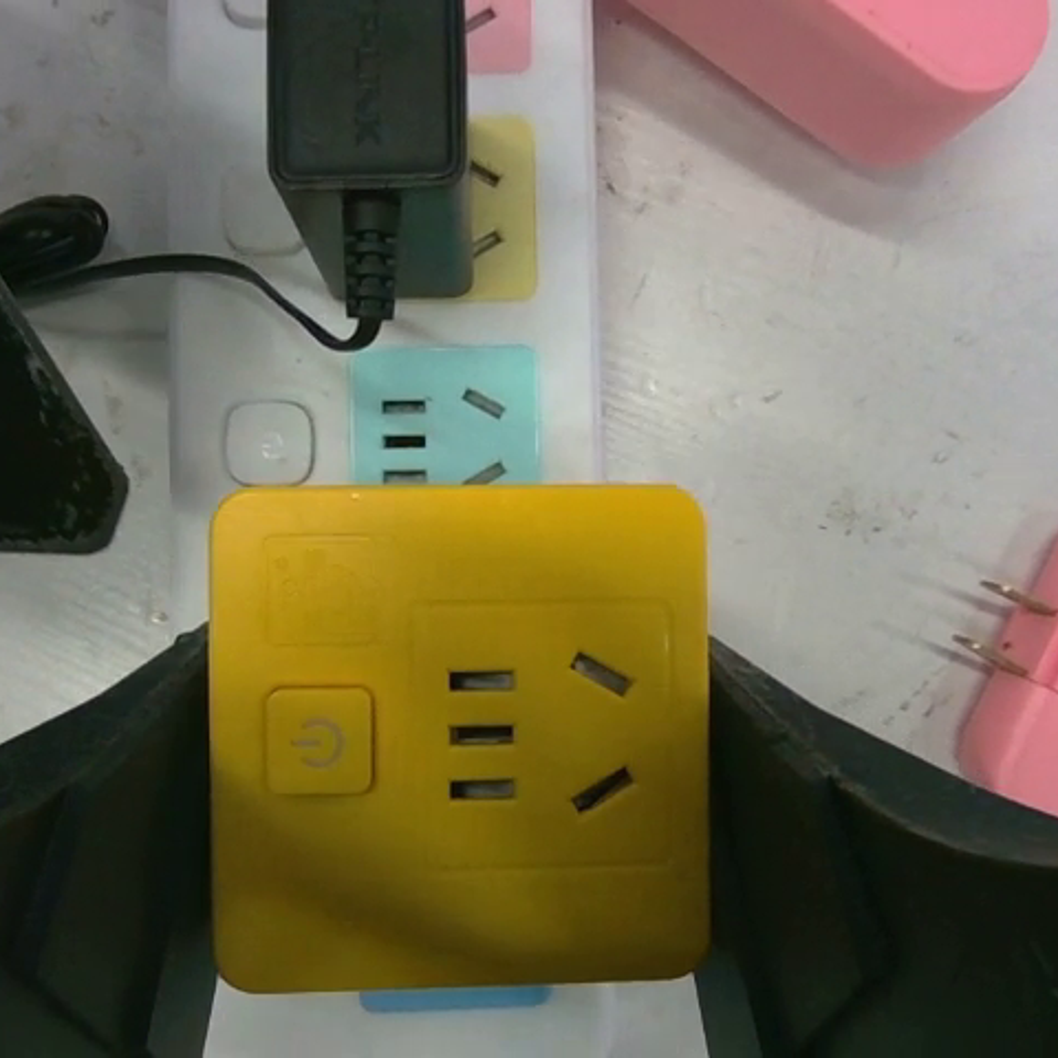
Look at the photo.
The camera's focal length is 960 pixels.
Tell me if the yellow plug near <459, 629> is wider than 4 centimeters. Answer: yes
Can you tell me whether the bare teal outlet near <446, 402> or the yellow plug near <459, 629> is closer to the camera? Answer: Looking at the bare teal outlet near <446, 402> and the yellow plug near <459, 629>, the camera sits closer to the yellow plug.
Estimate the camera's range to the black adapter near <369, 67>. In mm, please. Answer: The z-distance from the camera to the black adapter near <369, 67> is 125 millimeters.
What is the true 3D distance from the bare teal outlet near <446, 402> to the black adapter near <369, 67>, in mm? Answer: Measured in 3D, the distance from the bare teal outlet near <446, 402> to the black adapter near <369, 67> is 61 millimeters.
